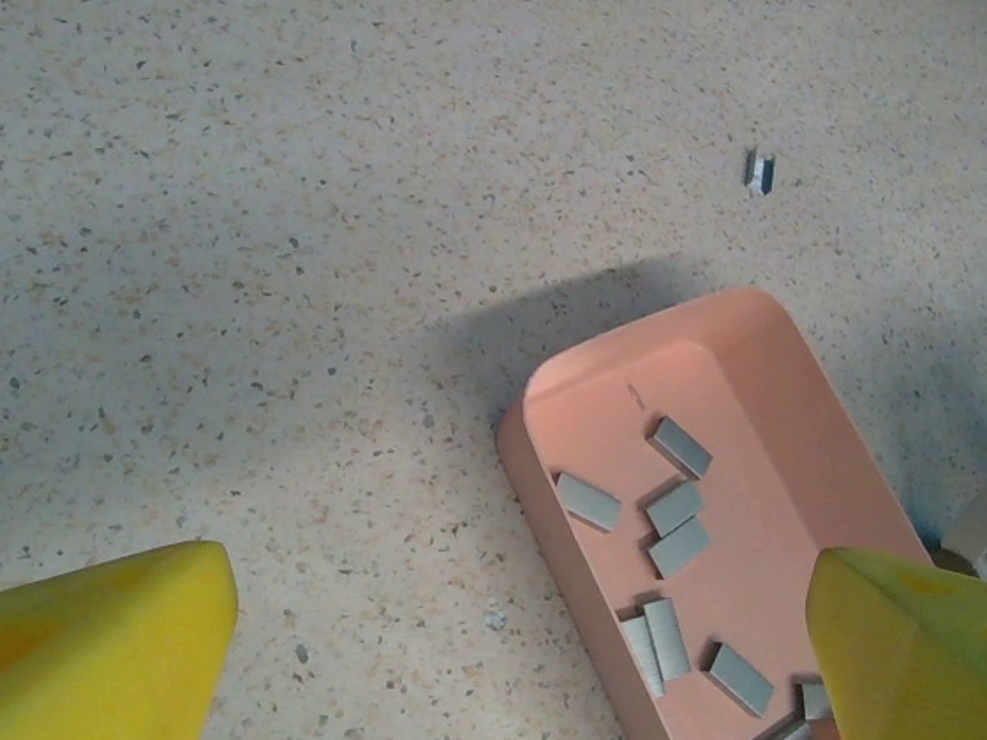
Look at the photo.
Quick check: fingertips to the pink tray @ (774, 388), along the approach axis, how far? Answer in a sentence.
Counting only the direction the gripper points, the pink tray @ (774, 388) is ahead of the jaw tips by 18.1 centimetres.
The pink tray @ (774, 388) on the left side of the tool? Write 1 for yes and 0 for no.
0
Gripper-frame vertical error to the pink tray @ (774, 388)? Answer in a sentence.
The gripper's vertical error to the pink tray @ (774, 388), expressed in its own frame, is 8.0 centimetres down.
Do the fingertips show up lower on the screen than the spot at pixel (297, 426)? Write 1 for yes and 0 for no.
1.
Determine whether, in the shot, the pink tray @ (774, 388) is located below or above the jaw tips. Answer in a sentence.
In the shot, the pink tray @ (774, 388) is above the jaw tips.
